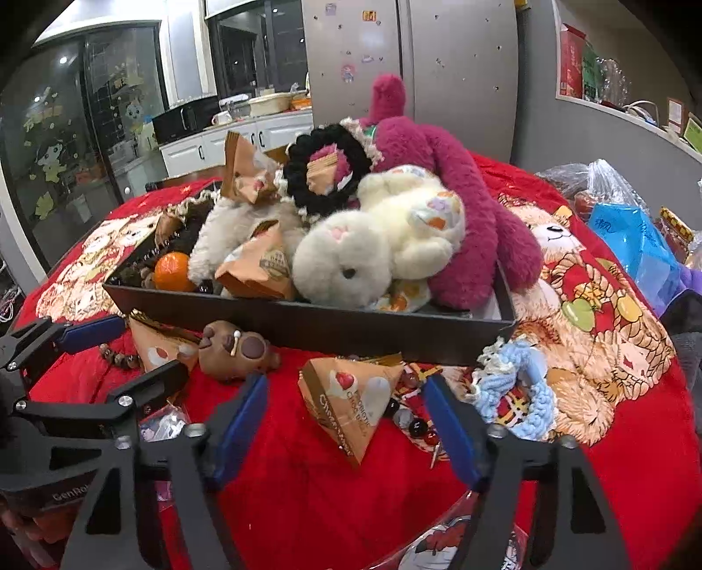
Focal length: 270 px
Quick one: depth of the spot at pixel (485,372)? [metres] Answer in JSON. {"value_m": 0.112}
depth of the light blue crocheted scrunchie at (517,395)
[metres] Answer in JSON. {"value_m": 0.126}
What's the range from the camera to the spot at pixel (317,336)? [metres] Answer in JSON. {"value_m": 0.145}
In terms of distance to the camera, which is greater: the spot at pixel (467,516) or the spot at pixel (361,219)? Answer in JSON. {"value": "spot at pixel (361,219)"}
